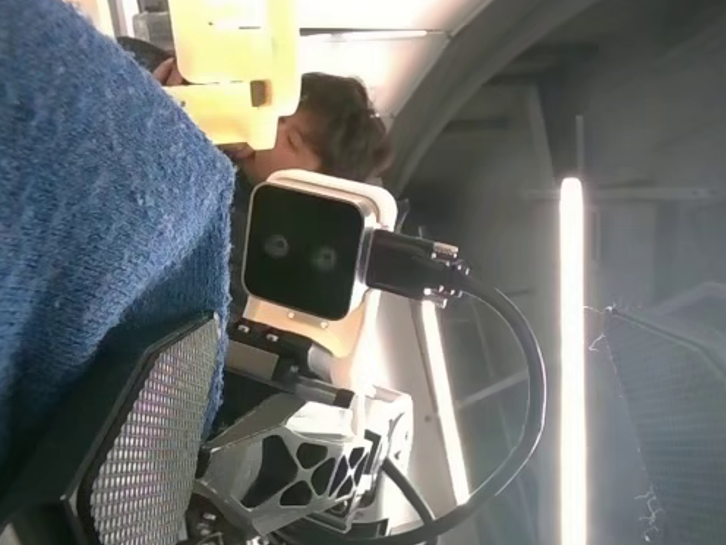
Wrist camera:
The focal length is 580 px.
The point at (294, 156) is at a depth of 91.3 centimetres.
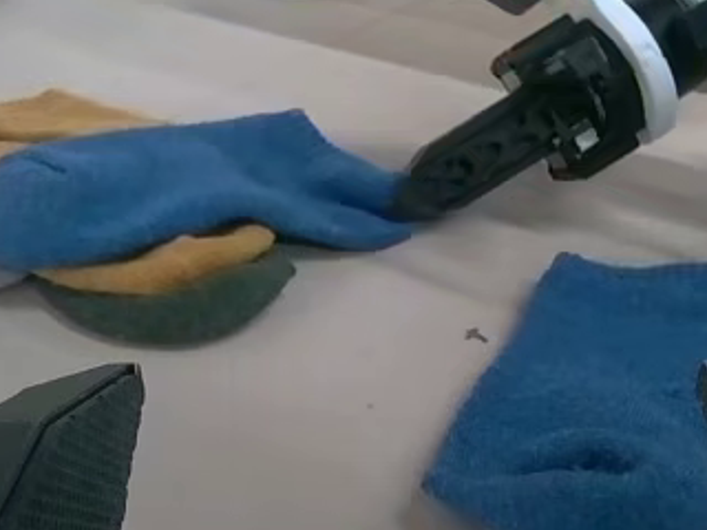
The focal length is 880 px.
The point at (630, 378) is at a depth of 26.6 centimetres.
